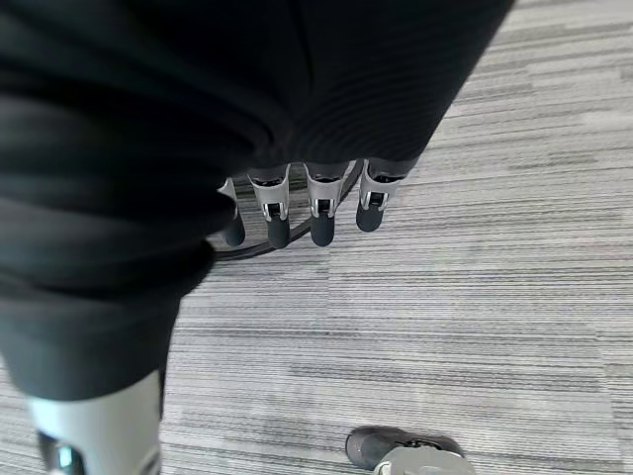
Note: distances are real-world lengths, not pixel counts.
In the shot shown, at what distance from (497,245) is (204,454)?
0.66 m

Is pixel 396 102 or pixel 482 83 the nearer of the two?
pixel 396 102

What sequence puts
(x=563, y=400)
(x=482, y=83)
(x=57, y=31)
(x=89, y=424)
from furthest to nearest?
(x=482, y=83)
(x=563, y=400)
(x=89, y=424)
(x=57, y=31)

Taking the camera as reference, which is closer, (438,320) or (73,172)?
(73,172)

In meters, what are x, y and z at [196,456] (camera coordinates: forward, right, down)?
(0.581, -0.195, 0.378)

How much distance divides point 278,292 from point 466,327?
0.35 metres

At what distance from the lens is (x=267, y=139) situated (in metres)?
0.08

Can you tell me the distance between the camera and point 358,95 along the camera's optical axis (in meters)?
0.07

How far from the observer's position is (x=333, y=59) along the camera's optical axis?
62 mm

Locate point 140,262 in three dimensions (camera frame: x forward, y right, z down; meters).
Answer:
(0.056, -0.029, 0.002)

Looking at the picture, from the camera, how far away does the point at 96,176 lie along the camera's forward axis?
47mm

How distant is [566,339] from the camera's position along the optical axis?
1.712 feet

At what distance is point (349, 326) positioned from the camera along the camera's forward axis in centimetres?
59.2

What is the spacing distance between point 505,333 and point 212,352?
546 millimetres

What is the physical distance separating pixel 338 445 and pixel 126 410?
56.7 centimetres

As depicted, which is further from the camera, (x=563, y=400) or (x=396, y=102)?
(x=563, y=400)

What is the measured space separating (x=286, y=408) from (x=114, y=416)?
56.9 cm

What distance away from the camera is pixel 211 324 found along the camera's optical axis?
658 millimetres

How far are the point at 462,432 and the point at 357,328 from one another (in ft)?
0.76

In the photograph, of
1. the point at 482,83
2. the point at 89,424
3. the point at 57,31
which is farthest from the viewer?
the point at 482,83

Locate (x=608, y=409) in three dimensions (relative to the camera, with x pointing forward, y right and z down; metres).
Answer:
(0.486, 0.487, 0.248)

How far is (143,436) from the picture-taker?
0.07m

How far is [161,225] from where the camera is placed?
55mm
